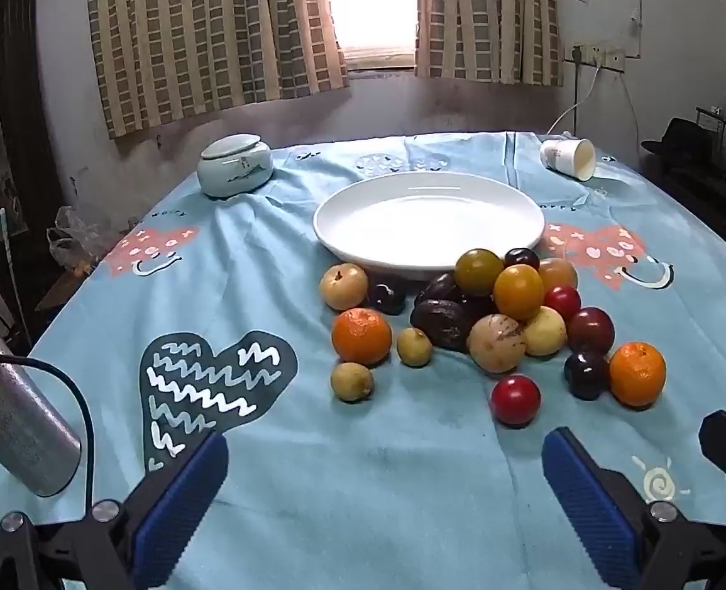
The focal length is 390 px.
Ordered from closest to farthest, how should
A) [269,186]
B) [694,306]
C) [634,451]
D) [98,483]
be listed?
[634,451] < [98,483] < [694,306] < [269,186]

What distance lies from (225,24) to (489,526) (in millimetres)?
1261

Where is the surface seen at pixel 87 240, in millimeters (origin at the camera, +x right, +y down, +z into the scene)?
(-866, -183, 978)

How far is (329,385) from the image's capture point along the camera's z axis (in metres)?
0.270

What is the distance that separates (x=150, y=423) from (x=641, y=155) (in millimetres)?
1640

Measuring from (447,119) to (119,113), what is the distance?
114.3 cm

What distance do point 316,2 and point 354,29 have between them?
16.1 centimetres

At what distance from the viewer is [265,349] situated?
307 millimetres

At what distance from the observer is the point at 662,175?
1.014m

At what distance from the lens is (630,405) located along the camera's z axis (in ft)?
0.714

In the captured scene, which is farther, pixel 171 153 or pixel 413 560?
pixel 171 153

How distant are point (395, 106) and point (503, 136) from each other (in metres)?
0.547

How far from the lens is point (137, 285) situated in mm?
409

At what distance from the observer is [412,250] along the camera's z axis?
400 millimetres

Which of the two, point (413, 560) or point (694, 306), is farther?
point (694, 306)

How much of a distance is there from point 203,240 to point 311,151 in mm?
343

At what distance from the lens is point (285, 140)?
1222 millimetres

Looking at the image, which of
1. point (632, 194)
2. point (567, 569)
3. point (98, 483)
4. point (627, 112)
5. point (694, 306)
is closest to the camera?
point (567, 569)

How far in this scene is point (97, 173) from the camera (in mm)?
1235

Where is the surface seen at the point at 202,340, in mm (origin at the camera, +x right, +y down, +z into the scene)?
(-144, 39, 323)

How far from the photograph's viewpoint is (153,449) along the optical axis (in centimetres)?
23.4

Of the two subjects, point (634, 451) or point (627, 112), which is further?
point (627, 112)

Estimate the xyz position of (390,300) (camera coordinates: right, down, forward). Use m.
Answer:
(0.023, 0.004, 0.325)
